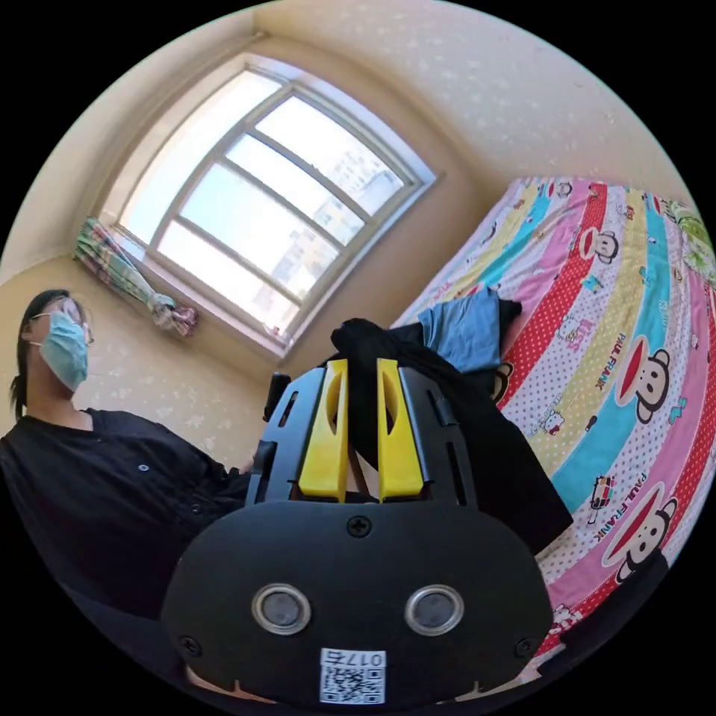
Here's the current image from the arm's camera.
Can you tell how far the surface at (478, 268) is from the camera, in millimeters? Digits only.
829
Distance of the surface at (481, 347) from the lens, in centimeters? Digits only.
59
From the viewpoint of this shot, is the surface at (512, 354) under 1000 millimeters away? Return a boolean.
True
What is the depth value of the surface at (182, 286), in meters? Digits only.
1.17
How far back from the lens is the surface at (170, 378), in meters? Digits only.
0.97
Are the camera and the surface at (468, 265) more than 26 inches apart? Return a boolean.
True
